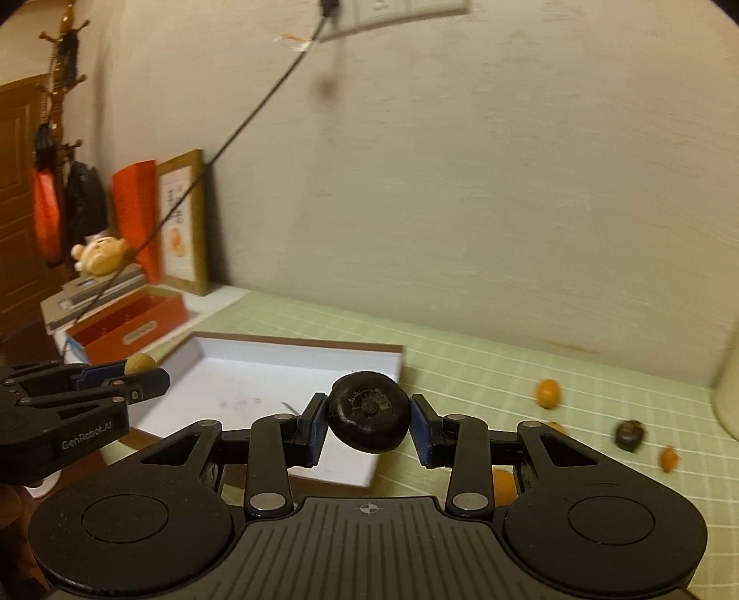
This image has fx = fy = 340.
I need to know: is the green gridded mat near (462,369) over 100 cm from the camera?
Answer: Nope.
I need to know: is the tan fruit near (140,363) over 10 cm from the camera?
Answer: Yep.
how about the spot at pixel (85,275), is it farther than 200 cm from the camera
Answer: Nope.
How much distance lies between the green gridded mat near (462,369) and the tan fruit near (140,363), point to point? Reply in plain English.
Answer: Close to 37.1 cm.
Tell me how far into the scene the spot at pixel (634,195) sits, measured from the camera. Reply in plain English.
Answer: 32.1 cm, roughly.
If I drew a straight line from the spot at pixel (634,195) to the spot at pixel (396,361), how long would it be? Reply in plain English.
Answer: Straight line: 38.0 cm.
